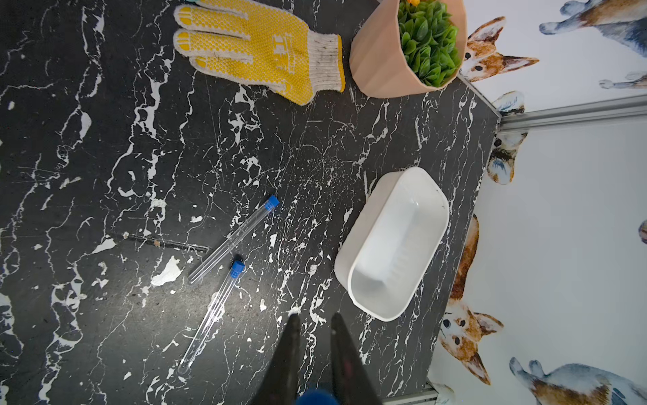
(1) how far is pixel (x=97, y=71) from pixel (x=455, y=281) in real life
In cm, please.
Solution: 85.1
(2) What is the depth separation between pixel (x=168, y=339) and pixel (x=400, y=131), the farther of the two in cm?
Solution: 13.9
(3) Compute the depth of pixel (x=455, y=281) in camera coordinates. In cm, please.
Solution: 66.5
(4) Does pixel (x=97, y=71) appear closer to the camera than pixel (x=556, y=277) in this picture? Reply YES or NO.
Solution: YES.
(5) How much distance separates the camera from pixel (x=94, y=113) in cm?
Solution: 24.7
